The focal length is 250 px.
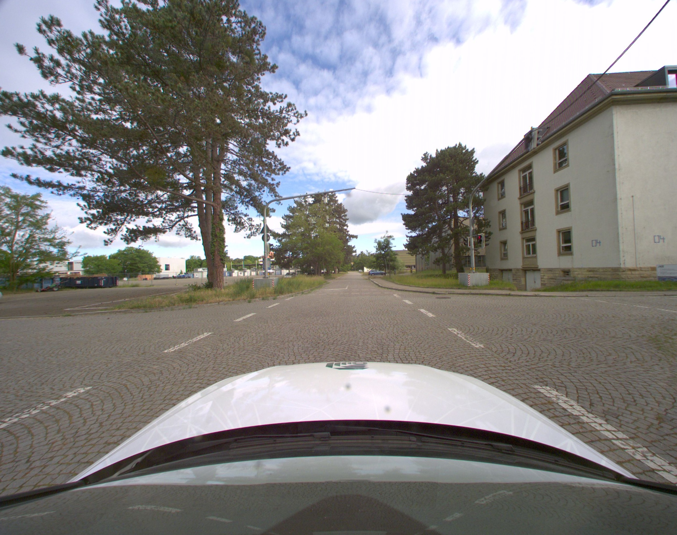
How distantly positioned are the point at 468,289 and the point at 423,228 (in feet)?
50.2

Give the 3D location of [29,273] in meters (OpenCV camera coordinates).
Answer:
(-28.61, 0.66, 23.07)

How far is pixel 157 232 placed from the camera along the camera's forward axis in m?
19.3

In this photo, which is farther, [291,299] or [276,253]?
[276,253]

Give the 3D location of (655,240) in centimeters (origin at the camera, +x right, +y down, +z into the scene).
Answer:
(2011, -164, 1631)

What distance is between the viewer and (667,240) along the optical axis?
53.4 ft

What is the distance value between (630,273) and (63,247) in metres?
48.0

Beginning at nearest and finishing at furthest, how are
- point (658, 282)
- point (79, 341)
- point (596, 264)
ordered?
point (79, 341)
point (658, 282)
point (596, 264)

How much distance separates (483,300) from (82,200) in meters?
20.2

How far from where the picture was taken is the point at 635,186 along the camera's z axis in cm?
1644

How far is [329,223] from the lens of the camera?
2319 inches

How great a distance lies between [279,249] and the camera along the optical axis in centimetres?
5243

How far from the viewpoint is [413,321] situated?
6983 mm

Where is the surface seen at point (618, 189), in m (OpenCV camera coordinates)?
(17.92, -4.95, 16.49)

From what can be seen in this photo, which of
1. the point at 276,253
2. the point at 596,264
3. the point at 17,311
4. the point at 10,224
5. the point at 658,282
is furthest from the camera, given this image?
the point at 276,253

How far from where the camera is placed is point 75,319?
372 inches

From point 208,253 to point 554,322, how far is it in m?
18.9

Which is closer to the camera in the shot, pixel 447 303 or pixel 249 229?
pixel 447 303

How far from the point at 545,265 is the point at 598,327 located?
69.6 ft

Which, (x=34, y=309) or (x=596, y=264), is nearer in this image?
(x=34, y=309)

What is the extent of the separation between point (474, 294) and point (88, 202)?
21454mm

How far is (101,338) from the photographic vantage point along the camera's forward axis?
20.8 feet

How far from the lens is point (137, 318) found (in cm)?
928
